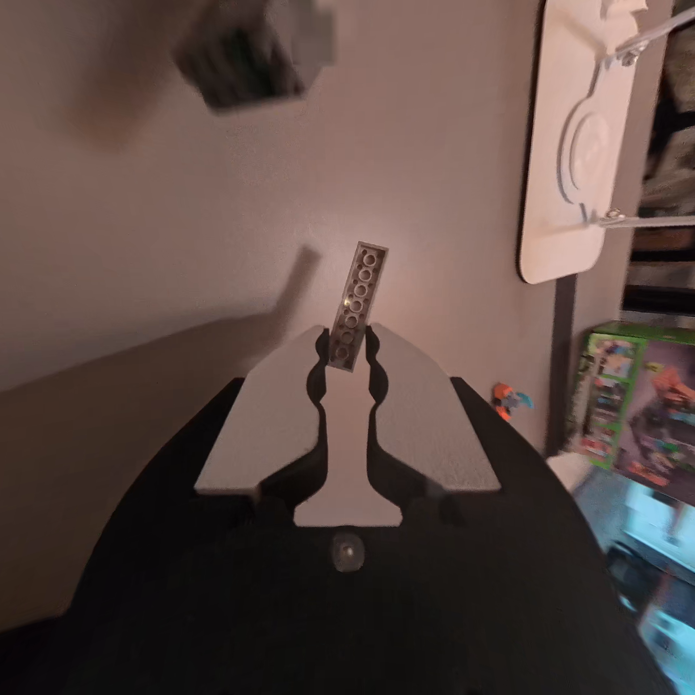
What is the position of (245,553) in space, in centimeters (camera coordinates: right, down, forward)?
(-1.7, 3.5, 4.9)

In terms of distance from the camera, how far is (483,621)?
0.138 feet

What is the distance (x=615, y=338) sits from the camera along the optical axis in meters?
0.364

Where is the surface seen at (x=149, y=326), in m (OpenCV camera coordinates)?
(-0.091, -0.010, 0.134)

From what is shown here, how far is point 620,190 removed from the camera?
349 mm

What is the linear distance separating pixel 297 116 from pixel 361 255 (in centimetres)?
7.8

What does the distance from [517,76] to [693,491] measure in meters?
0.475

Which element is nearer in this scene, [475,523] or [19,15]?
[475,523]

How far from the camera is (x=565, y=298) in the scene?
1.127 ft

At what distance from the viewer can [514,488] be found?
6.3 cm

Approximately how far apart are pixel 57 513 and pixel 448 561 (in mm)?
174

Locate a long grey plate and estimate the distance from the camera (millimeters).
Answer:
(359,297), 141 millimeters

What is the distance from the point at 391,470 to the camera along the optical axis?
69 mm

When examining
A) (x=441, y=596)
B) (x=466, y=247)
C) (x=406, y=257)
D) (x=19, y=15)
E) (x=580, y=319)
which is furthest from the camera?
(x=580, y=319)

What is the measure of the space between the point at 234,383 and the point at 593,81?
393mm

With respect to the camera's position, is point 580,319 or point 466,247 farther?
point 580,319

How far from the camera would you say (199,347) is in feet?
0.483

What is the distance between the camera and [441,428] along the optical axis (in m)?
0.077
